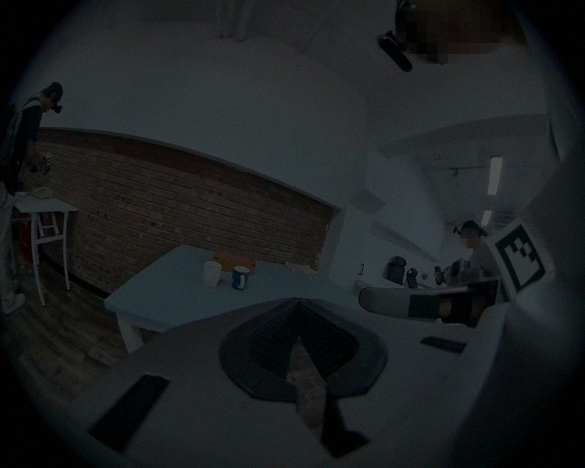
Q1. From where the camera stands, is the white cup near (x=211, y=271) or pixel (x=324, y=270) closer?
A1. white cup near (x=211, y=271)

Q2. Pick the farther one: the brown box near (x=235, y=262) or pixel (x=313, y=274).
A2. pixel (x=313, y=274)

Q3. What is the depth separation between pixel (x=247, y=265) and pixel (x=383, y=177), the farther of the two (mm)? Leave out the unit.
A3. 433

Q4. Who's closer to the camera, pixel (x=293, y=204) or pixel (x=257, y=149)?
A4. pixel (x=257, y=149)

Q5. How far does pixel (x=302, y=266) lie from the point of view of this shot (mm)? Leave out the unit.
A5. 1236

